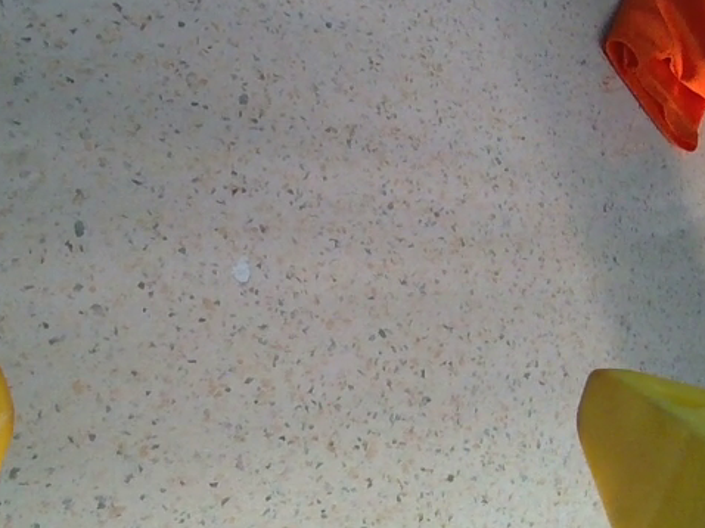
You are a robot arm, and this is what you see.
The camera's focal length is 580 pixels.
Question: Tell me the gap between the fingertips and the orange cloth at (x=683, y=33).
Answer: 16.9 in

